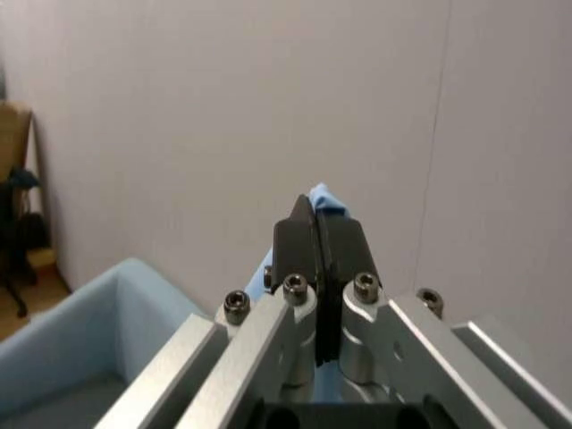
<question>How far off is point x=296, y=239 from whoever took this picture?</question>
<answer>about 11.8cm</answer>
